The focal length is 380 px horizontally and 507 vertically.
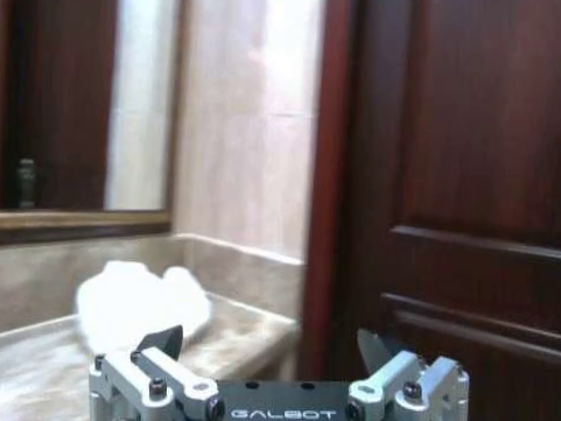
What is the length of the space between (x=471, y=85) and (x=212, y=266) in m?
0.749

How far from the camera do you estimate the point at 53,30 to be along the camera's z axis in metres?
1.497

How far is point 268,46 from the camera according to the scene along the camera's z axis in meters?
1.070

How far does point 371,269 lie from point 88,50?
3.897 feet

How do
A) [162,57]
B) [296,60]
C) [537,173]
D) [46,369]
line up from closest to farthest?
[46,369], [537,173], [296,60], [162,57]

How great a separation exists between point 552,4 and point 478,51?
147 millimetres

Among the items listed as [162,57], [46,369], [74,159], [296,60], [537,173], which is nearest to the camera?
[46,369]

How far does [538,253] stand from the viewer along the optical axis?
0.880m

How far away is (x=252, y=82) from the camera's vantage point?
42.79 inches

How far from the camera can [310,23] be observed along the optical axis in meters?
1.022

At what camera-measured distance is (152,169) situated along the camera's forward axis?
120.5 centimetres

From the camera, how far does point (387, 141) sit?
101.5 centimetres

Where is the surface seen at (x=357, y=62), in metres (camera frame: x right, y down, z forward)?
(0.199, -0.291, 1.017)

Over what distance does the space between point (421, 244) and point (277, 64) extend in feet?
1.706

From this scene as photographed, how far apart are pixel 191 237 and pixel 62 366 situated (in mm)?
539

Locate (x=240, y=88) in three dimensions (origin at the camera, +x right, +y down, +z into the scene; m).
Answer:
(-0.117, -0.266, 1.103)

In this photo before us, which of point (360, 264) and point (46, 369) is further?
point (360, 264)

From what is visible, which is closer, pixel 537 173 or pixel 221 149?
pixel 537 173

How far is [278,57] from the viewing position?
3.468 feet

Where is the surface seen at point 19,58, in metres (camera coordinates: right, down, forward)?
(-1.130, -0.492, 1.562)

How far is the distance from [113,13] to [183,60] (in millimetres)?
465

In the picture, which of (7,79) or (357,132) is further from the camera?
(7,79)

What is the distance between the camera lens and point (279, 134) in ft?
3.431
